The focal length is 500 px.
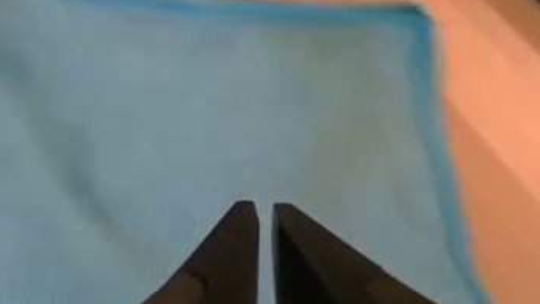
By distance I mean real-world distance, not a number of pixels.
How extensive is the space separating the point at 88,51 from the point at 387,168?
0.137 m

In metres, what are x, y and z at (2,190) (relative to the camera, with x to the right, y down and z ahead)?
(-0.097, 0.014, 0.172)

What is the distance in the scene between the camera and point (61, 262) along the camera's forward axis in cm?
16.4

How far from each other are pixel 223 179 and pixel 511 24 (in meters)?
0.188

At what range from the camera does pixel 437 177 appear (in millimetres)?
219

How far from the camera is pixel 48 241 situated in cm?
16.7

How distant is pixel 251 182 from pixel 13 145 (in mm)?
93

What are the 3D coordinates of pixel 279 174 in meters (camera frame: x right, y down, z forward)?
(0.003, 0.009, 0.202)

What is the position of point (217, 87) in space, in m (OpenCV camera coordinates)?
(-0.023, -0.028, 0.218)

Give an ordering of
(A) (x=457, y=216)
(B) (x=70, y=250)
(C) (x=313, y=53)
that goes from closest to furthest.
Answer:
1. (B) (x=70, y=250)
2. (A) (x=457, y=216)
3. (C) (x=313, y=53)

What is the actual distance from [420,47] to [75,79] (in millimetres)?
166

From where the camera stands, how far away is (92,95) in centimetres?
20.1

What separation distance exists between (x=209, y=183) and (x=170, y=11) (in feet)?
0.302

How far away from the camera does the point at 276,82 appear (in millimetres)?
226

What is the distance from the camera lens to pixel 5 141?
182 mm

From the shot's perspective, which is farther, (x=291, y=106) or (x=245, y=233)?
(x=291, y=106)

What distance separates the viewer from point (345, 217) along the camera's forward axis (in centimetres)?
19.9

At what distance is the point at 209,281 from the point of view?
0.070 m

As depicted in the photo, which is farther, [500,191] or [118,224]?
[500,191]

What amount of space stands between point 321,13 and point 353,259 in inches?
7.68

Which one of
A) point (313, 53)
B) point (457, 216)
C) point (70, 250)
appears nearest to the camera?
point (70, 250)

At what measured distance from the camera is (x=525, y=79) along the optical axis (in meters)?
0.262

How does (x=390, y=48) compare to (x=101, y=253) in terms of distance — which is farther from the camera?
(x=390, y=48)
